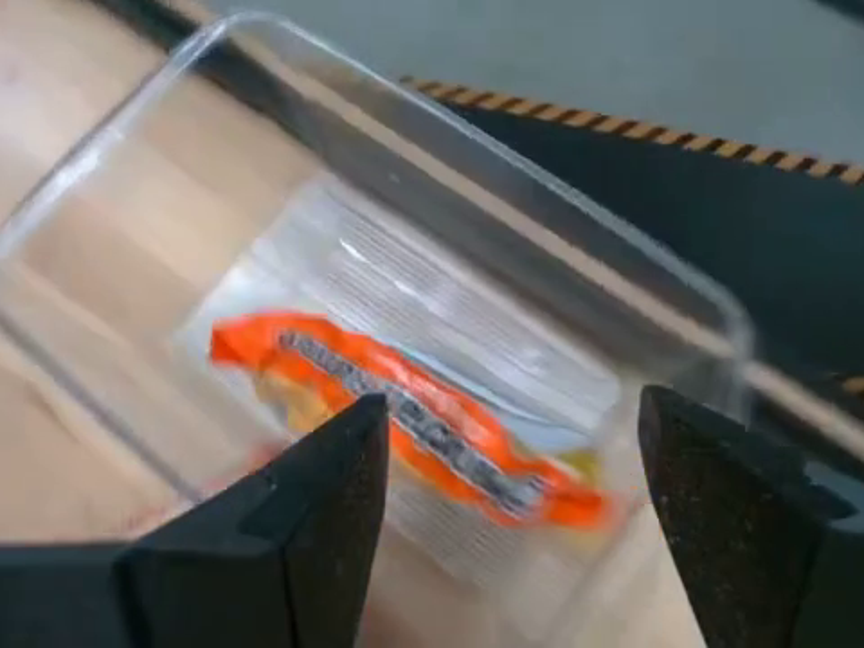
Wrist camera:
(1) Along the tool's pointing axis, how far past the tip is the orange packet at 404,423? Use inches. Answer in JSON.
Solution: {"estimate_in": 5.7}
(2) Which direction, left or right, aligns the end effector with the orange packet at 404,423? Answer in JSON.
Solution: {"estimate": "left"}
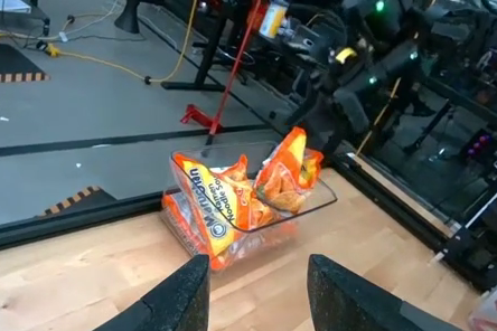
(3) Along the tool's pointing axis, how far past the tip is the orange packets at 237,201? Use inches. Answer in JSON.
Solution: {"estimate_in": 13.4}
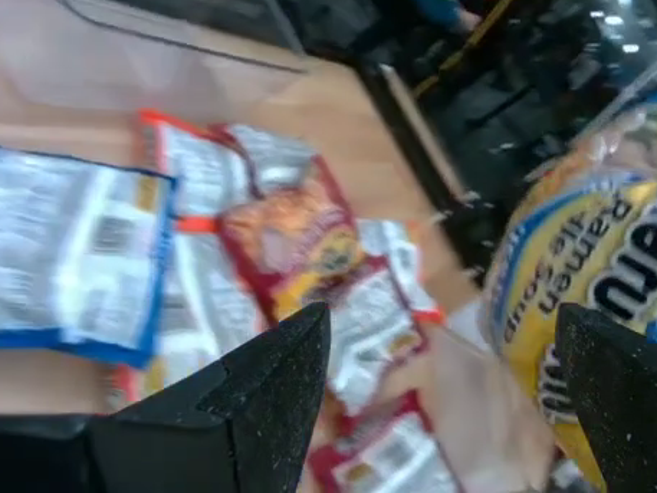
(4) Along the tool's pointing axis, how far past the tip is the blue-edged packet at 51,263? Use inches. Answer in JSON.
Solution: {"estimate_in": 5.2}
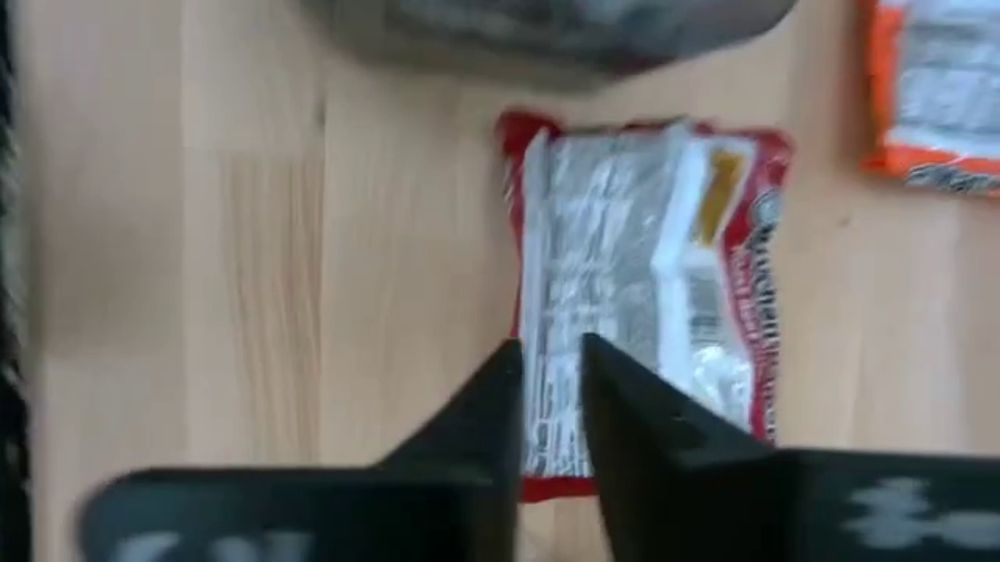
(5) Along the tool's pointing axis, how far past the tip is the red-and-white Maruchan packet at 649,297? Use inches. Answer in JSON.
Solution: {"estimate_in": 2.3}
